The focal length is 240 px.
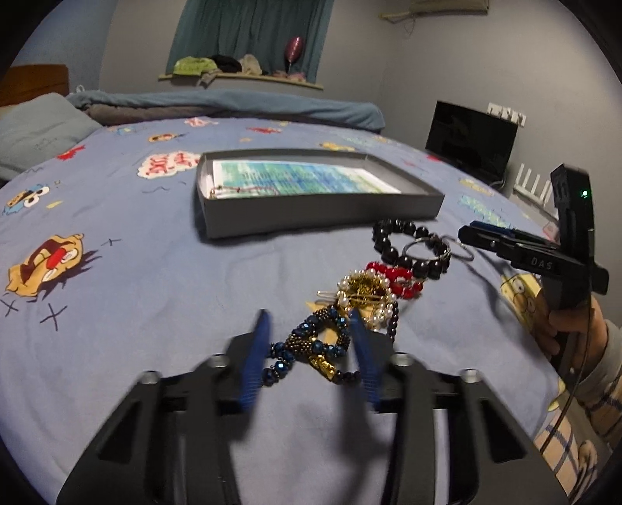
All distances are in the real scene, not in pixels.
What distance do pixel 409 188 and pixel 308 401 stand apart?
33.5 cm

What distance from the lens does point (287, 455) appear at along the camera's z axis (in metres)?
0.078

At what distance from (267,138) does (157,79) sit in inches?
76.99

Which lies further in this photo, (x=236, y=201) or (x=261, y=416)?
(x=236, y=201)

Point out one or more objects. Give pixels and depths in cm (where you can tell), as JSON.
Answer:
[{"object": "cartoon bedsheet", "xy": [116, 310], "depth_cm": 10.5}, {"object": "grey box", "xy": [319, 217], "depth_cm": 21.5}, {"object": "blue beaded bracelet", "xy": [311, 343]}, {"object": "black bead bracelet", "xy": [408, 248]}]

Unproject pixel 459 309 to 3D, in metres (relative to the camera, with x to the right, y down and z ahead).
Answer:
(0.117, 0.042, 0.161)

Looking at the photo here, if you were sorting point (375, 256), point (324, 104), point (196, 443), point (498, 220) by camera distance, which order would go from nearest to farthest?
1. point (196, 443)
2. point (375, 256)
3. point (498, 220)
4. point (324, 104)

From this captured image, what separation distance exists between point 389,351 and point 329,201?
0.496 ft

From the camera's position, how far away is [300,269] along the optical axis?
0.571 feet

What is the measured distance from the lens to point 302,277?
0.167 m

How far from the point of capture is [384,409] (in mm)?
63

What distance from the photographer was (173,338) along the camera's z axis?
0.351ft

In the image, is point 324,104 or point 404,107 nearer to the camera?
point 324,104

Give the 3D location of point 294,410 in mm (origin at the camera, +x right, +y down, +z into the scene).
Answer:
(-8, 72, 96)

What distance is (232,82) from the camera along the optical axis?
1.714 metres

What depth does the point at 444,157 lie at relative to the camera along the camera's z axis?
150.0 cm

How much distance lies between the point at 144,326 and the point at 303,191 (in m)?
0.243

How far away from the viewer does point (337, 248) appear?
0.202 m
